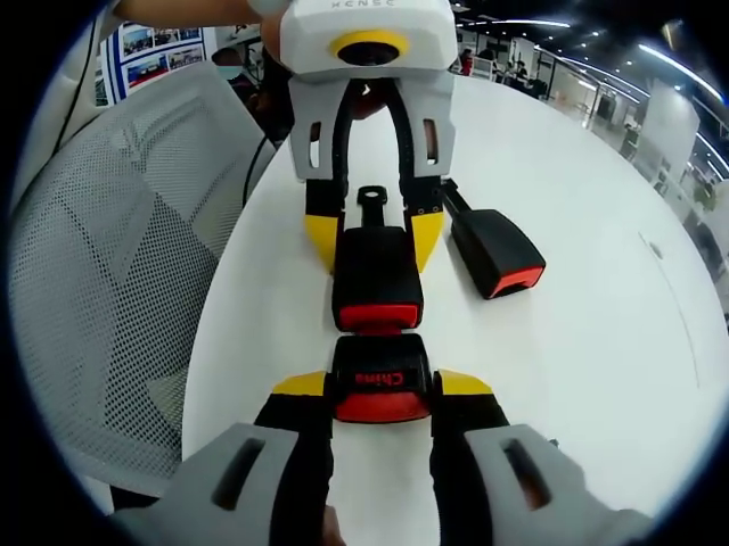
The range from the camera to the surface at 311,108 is 10.7 cm.
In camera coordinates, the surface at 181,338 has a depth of 15.3 cm.
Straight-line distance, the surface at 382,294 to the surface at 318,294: 5.6 cm.
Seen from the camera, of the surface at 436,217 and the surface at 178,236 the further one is the surface at 178,236.
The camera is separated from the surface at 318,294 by 16.7 cm.
